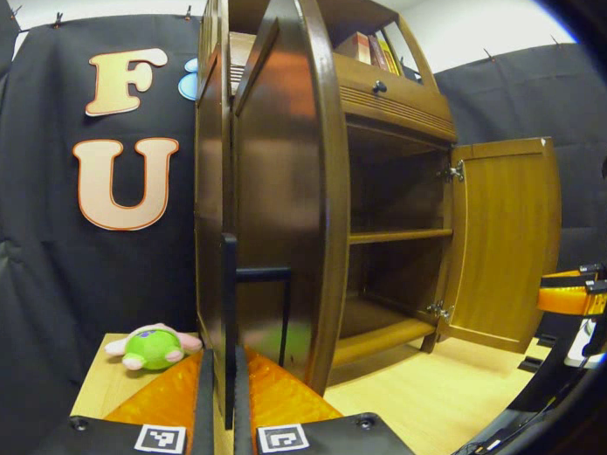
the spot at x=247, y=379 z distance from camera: 107 millimeters.
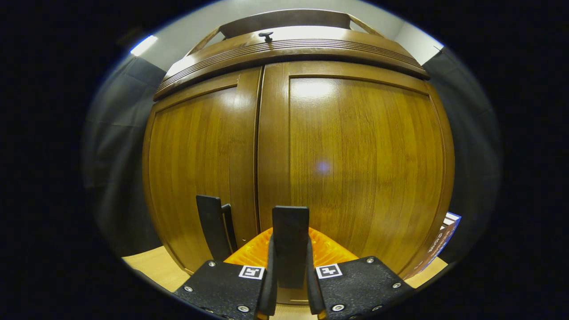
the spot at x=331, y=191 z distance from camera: 135 millimeters.
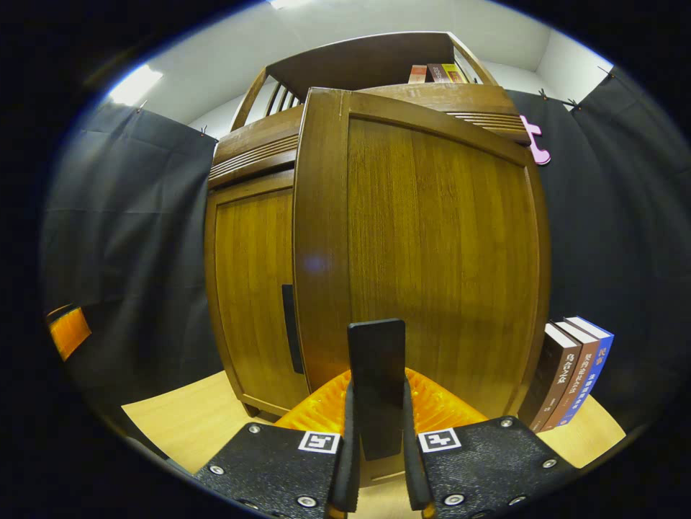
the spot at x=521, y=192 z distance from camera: 203 millimeters.
